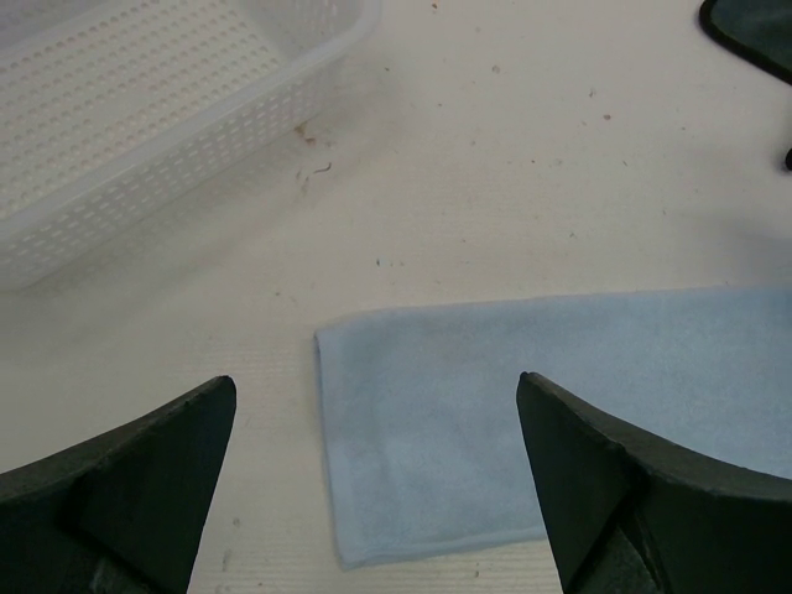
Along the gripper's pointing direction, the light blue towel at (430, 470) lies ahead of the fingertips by 4.9 centimetres.
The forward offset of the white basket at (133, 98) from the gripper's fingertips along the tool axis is 29.9 centimetres.
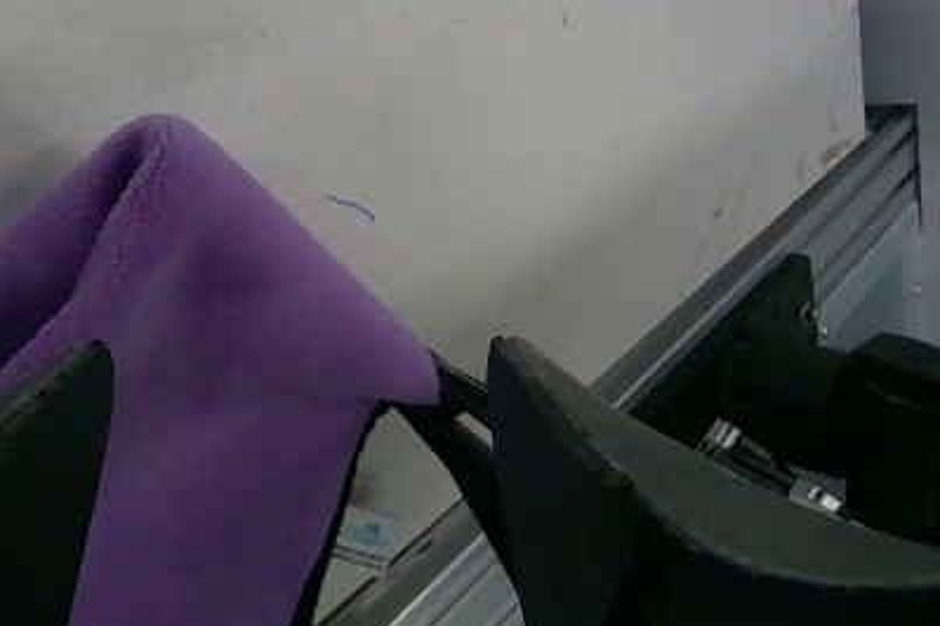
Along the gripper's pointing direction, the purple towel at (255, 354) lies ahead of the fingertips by 5.5 centimetres.
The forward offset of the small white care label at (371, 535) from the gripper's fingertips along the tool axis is 4.8 centimetres.
